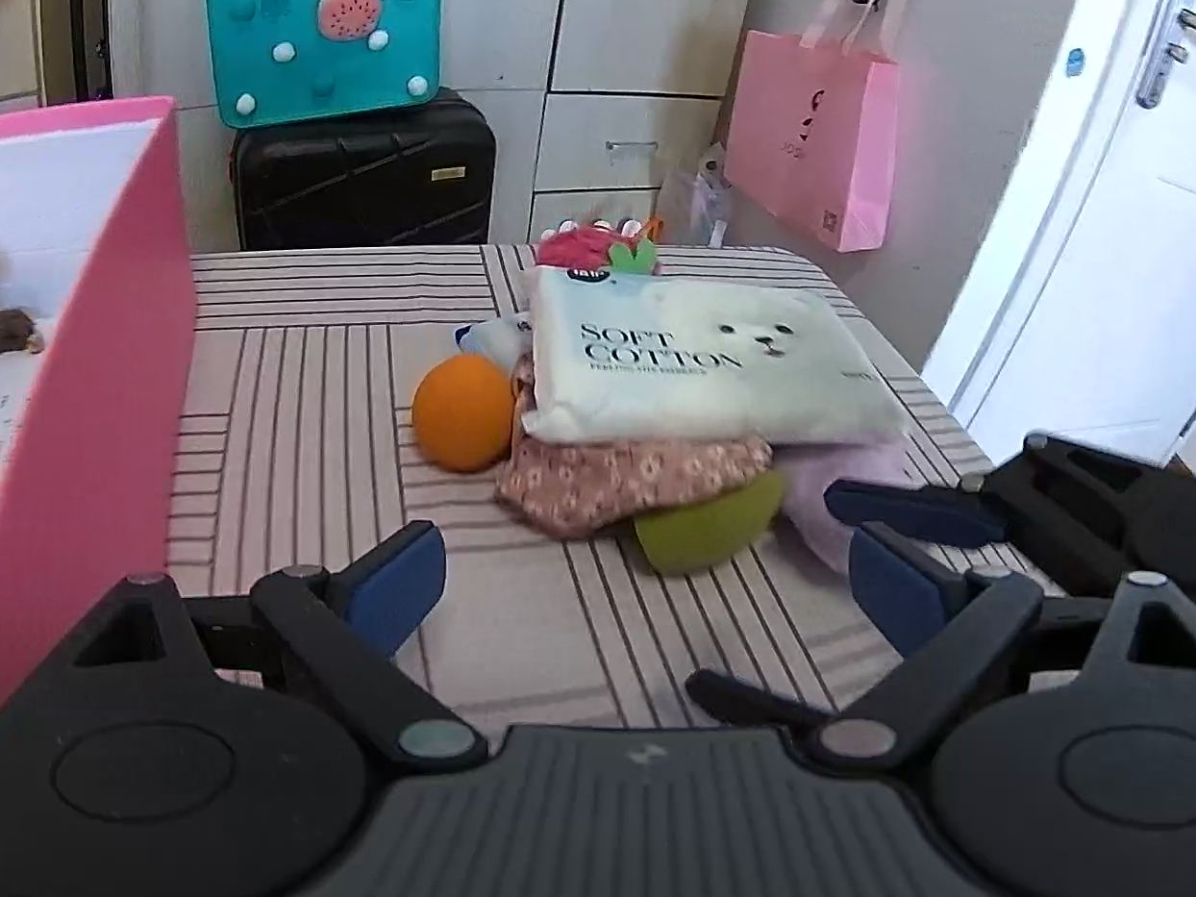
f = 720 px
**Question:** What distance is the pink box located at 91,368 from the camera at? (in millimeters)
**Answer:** 143 mm.

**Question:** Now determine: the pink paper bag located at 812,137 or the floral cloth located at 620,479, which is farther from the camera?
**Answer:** The pink paper bag.

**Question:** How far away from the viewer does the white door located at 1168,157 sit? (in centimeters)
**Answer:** 76.0 cm.

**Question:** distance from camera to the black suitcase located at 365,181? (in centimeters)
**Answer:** 83.8 cm.

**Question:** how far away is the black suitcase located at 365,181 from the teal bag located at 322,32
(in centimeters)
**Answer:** 20.1 cm.

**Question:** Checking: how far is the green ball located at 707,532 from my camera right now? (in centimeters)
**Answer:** 23.2 cm.

